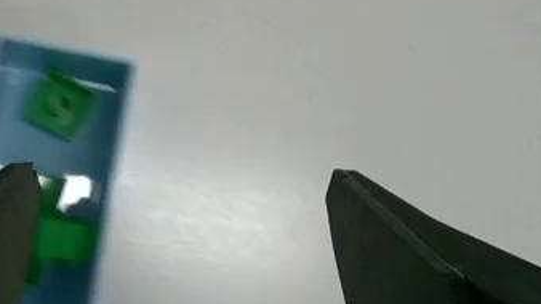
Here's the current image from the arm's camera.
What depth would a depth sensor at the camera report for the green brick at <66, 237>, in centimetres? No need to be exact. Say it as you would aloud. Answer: thirty-three centimetres
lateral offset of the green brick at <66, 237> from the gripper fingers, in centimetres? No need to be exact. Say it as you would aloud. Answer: left by six centimetres
